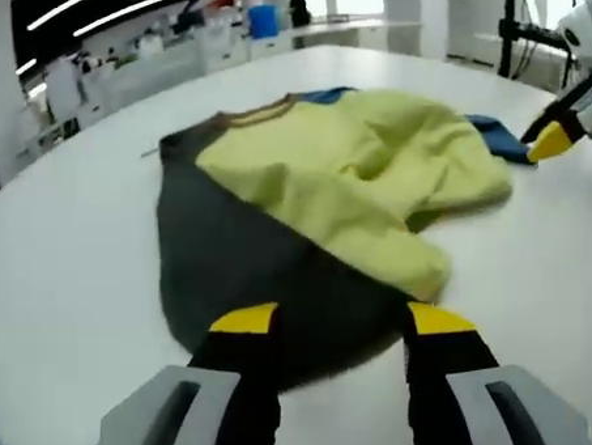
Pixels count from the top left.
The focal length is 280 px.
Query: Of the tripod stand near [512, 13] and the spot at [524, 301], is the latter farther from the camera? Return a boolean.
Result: false
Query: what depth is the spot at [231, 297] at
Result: I'd estimate 14.9 cm.
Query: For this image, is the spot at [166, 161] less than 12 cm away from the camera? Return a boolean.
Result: false
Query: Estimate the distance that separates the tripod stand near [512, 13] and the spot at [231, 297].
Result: It comes to 91.6 cm.
